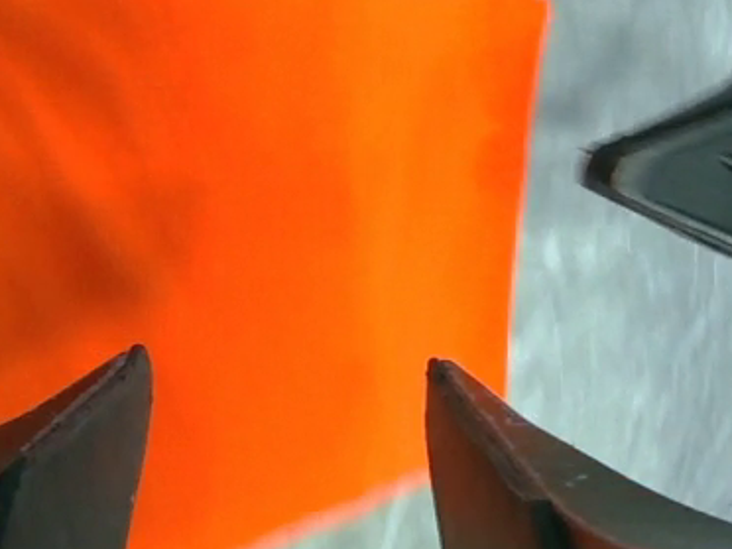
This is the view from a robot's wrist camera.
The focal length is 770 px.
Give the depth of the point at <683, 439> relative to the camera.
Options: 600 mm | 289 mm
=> 600 mm
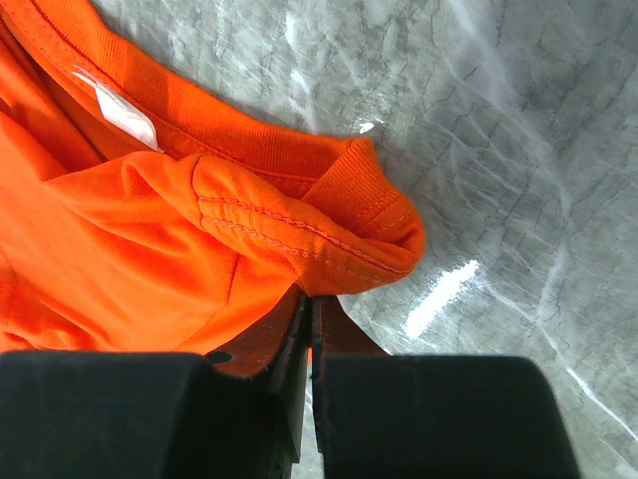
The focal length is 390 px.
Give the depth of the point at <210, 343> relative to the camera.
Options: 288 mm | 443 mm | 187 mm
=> 187 mm
